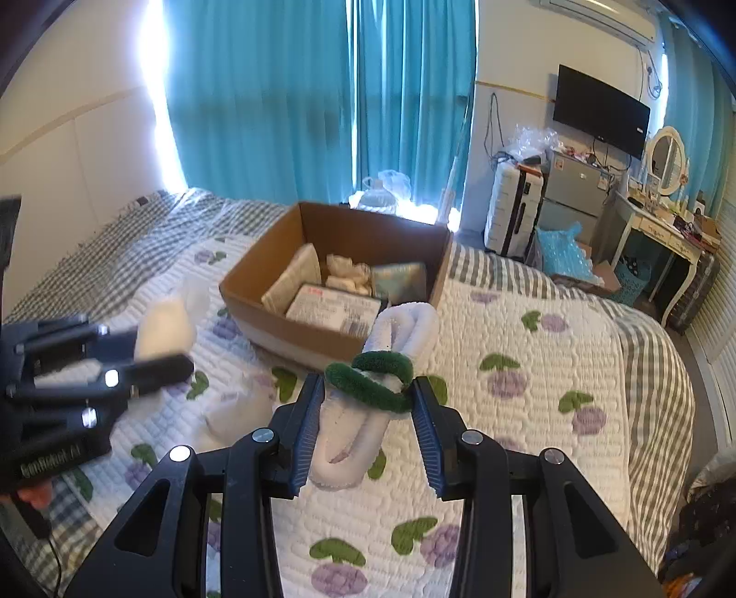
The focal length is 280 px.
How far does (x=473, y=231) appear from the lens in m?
2.01

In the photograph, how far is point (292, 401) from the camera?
1.002 ft

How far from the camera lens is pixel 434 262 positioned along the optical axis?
0.37 metres

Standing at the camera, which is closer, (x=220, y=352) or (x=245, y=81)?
(x=220, y=352)

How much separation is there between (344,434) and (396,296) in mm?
278

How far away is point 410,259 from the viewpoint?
0.38 m

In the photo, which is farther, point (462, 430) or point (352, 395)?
point (352, 395)

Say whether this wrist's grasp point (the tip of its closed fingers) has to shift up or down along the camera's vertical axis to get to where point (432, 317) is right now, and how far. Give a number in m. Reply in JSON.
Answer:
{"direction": "up", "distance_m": 0.033}

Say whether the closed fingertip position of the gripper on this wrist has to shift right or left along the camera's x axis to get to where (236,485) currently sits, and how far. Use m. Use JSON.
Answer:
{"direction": "left", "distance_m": 0.033}

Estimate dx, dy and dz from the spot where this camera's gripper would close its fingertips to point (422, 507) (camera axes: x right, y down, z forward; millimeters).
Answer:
(51, 151, 89)

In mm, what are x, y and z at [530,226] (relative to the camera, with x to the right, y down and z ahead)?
(982, -499, 1458)

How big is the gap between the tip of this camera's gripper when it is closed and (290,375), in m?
0.22

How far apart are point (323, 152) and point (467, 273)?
5.531 ft

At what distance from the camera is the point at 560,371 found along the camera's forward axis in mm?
283

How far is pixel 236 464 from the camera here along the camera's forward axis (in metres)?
0.06

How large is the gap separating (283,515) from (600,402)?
1.198ft

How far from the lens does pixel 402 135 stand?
1853 millimetres

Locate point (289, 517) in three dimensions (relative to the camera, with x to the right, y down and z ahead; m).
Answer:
(-0.073, 0.195, 0.206)

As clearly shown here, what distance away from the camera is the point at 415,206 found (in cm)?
215.6

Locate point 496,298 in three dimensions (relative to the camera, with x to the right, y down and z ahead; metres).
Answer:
(0.193, -0.016, 0.395)

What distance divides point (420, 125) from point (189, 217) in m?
1.78

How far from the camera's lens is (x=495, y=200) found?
1492 millimetres

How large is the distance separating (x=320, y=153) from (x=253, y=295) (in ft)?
5.64

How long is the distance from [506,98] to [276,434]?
6.969 ft

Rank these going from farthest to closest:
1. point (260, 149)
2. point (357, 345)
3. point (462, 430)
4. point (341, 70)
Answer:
1. point (341, 70)
2. point (260, 149)
3. point (357, 345)
4. point (462, 430)

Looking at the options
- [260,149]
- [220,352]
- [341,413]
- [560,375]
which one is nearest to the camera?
[341,413]

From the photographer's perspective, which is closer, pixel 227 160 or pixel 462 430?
pixel 462 430
